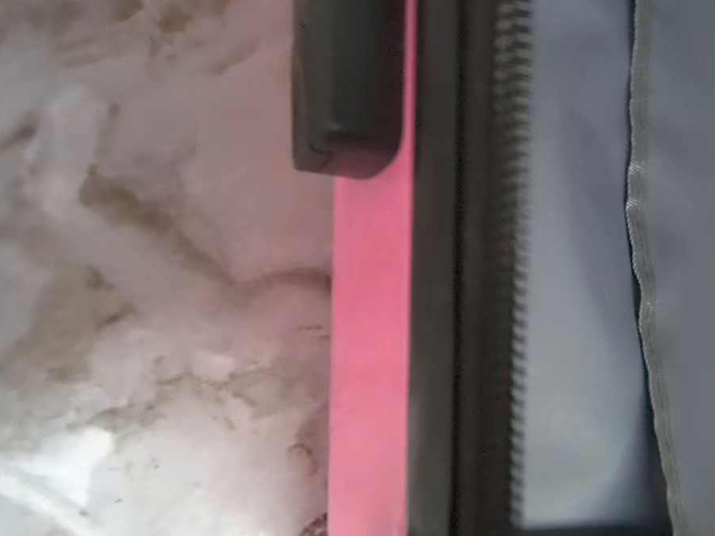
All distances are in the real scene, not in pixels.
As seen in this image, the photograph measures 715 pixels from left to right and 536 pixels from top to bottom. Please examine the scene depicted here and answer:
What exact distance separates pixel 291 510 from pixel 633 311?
14.0 centimetres

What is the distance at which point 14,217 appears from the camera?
14.6 centimetres

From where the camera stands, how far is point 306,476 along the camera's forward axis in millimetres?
172

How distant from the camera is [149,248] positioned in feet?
0.51

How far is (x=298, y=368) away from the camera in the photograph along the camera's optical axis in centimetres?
17.0

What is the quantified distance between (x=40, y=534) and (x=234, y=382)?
53 millimetres

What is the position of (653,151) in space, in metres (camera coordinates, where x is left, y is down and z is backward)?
(-0.122, -0.045, -0.201)

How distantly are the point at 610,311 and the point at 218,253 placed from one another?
14.0cm

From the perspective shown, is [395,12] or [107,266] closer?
[395,12]

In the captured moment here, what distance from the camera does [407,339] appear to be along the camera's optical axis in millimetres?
79

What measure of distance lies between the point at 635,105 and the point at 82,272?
19.6cm

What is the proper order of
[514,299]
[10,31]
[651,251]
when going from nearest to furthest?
[514,299], [10,31], [651,251]

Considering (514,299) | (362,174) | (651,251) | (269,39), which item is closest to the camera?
(514,299)

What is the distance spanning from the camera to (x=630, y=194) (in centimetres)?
19.8

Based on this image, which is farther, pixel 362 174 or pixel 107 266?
pixel 107 266

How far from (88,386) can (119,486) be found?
1.02 inches

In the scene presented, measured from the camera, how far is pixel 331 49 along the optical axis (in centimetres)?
8.7

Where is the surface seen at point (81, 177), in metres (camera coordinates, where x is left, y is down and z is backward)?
(0.066, -0.021, -0.151)

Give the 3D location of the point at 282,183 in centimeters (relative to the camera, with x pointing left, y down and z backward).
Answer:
(2.0, -2.3, -16.8)

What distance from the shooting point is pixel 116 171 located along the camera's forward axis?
0.503 ft

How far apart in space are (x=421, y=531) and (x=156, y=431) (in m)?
0.10

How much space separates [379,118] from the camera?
8.8 cm
